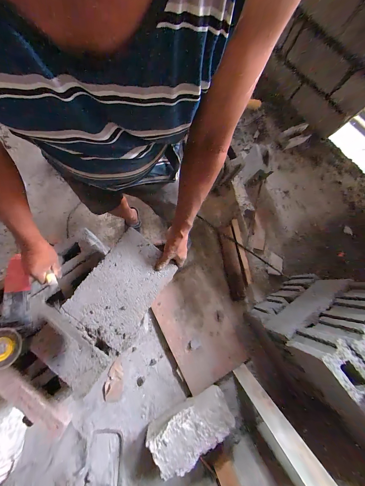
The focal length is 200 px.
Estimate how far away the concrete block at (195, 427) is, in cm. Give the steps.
Edge pixels: (152, 458), (229, 409)
Physical size ≈ 42.4 cm
Size in the image = √((229 - 152)² + (458 - 409)²) = 91 px
Depth = focal length × physical size / size in the image = 200 × 42.4 / 91 = 93.2 cm
